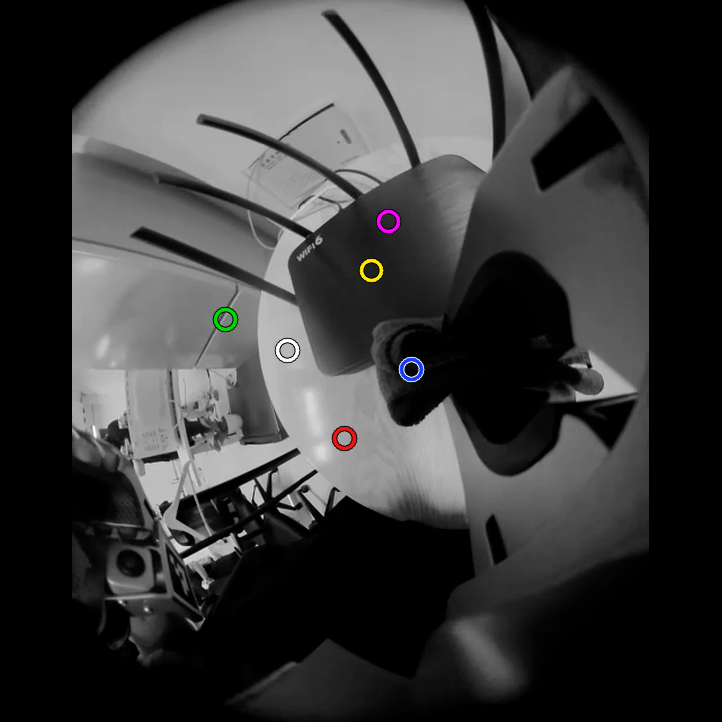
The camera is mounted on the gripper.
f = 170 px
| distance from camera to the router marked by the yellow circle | 148 mm |
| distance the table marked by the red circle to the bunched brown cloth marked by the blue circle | 163 mm |
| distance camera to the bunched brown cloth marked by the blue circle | 86 mm |
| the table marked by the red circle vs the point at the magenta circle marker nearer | the point at the magenta circle marker |
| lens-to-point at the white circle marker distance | 259 mm |
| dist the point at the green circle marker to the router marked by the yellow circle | 551 mm |
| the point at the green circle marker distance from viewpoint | 469 mm |
